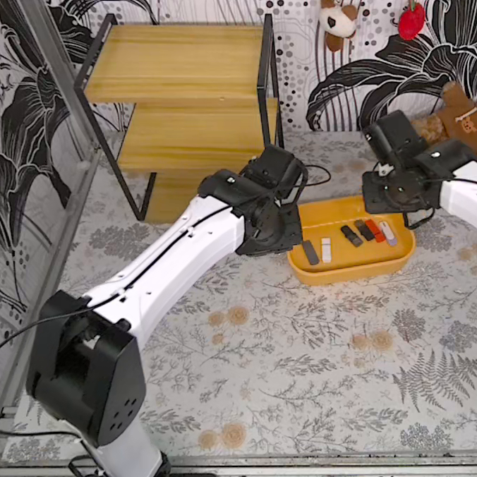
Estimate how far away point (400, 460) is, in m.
0.812
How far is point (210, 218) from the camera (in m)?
0.561
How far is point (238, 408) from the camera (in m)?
0.839
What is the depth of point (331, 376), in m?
0.874
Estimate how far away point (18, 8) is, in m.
0.968
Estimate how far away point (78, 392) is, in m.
0.454
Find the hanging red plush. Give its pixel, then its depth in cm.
(410, 20), 96.1 cm
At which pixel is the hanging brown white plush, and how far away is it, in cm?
(339, 22), 96.1 cm
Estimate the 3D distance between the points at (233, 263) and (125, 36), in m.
0.471
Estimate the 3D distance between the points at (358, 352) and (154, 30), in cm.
74.2
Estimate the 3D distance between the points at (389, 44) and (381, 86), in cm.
11.4
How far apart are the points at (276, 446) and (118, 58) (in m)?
0.701
